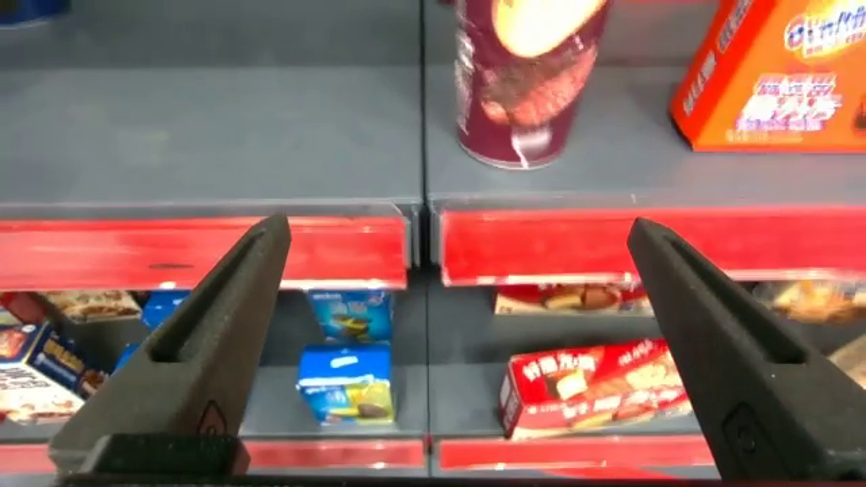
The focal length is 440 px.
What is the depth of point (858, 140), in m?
0.234
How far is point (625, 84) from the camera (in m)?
0.291
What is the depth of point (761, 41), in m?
0.198
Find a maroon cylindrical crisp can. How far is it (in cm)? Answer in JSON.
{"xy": [528, 39], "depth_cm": 18.9}
